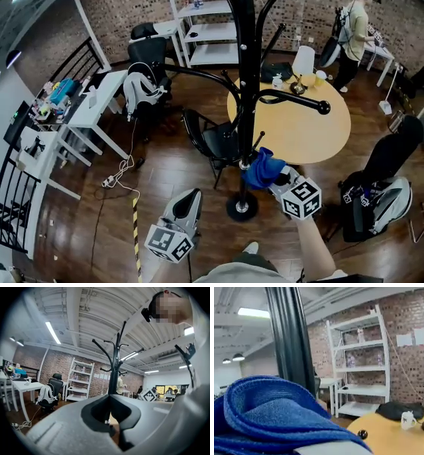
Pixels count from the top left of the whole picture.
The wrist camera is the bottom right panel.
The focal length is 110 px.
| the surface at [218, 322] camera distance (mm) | 2009 |
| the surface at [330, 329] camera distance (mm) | 2224 |
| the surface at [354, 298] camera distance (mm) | 2390 |
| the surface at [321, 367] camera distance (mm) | 3168 |
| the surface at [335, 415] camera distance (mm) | 2427 |
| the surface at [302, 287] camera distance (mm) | 1861 |
